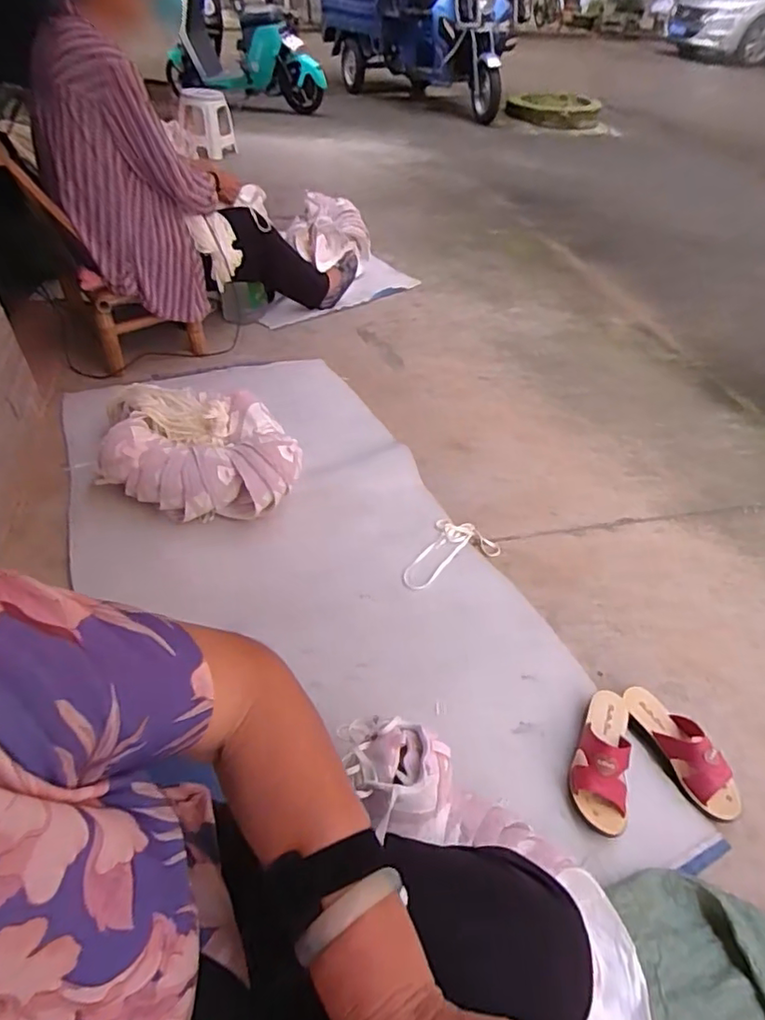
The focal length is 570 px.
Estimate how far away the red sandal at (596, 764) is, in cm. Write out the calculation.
Endpoints: (605, 690), (597, 832)
Physical size ≈ 23.1 cm
Size in pixels = √((605 - 597)² + (832 - 690)²) = 142 px
Distance = focal length × physical size / size in pixels = 570 × 23.1 / 142 = 92.7 cm
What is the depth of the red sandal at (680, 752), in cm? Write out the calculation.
Endpoints: (638, 686), (735, 820)
Physical size ≈ 27.4 cm
Size in pixels = √((735 - 638)² + (820 - 686)²) = 165 px
Distance = focal length × physical size / size in pixels = 570 × 27.4 / 165 = 94.7 cm
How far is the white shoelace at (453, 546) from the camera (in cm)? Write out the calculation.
Endpoints: (404, 586), (496, 544)
Physical size ≈ 22.5 cm
Size in pixels = √((496 - 404)² + (586 - 544)²) = 101 px
Distance = focal length × physical size / size in pixels = 570 × 22.5 / 101 = 127.0 cm
